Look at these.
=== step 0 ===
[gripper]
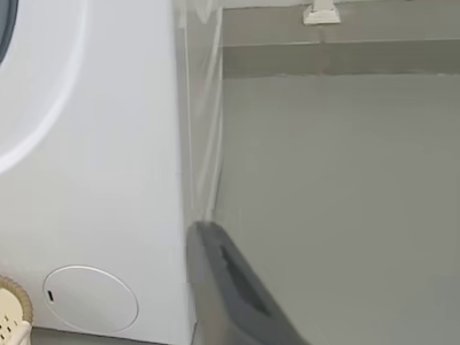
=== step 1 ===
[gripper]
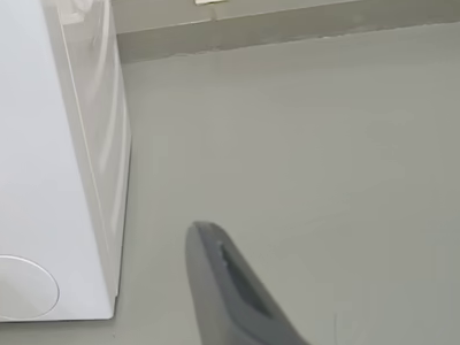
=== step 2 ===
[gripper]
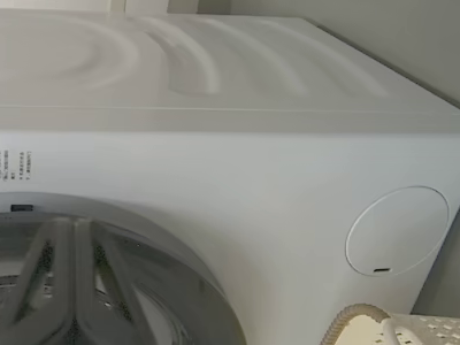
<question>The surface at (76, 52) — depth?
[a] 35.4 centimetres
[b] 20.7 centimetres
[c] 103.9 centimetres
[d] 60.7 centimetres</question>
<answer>[d]</answer>
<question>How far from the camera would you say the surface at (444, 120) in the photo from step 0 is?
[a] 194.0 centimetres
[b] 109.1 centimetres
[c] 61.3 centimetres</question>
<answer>[b]</answer>
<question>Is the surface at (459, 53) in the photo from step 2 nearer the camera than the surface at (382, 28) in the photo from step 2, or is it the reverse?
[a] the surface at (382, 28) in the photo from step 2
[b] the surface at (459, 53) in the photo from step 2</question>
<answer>[b]</answer>
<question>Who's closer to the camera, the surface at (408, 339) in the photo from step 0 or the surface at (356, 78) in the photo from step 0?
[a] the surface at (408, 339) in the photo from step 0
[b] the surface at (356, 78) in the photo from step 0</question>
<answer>[a]</answer>
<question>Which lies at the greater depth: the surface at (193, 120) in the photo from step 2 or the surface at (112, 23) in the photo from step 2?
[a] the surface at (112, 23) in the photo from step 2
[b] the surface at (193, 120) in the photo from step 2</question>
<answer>[a]</answer>
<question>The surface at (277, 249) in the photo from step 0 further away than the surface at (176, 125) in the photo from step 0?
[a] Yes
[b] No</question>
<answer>[a]</answer>
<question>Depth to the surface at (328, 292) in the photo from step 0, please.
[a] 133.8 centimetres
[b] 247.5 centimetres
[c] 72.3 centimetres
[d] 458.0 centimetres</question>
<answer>[c]</answer>
